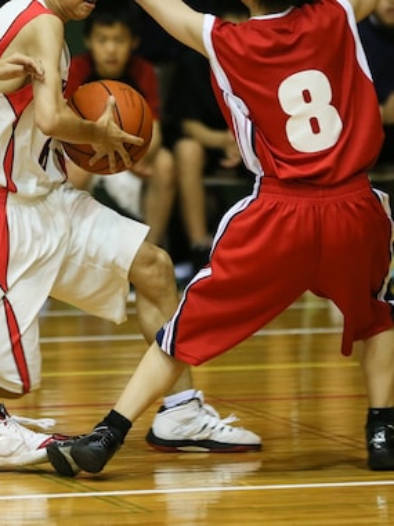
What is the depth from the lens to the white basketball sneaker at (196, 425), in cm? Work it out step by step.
Edges: (145, 437), (261, 438)
Physical size across the view ≈ 39.1 cm
Apparent size = sqrt((261 - 145)^2 + (438 - 437)^2) = 116 px
Focal length ≈ 3270 px
Depth = focal length * physical size / apparent size = 3270 * 39.1 / 116 = 1102.2 cm
